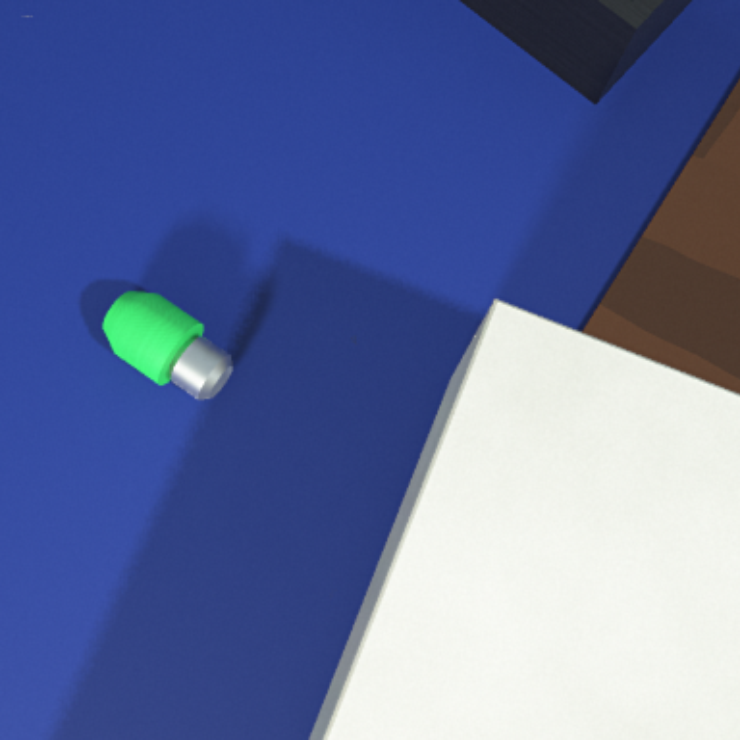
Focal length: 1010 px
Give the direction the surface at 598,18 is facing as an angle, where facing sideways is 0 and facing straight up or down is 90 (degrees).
0°.

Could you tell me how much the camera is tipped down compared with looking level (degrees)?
74°.

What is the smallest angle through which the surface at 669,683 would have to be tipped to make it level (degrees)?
0°.

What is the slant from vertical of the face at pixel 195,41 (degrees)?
90°.

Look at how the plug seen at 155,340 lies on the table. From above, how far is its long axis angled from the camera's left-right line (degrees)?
34°.

